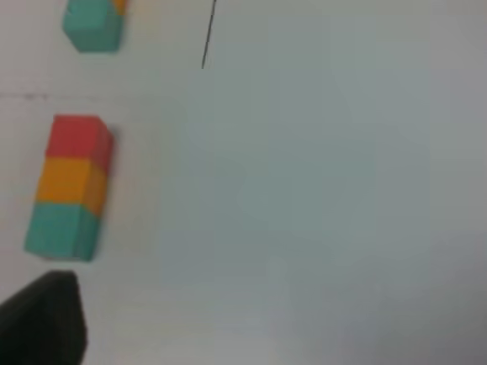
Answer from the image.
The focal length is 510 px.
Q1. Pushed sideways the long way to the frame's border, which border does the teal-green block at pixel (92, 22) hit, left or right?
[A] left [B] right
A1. B

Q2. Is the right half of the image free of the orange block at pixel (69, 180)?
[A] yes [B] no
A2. A

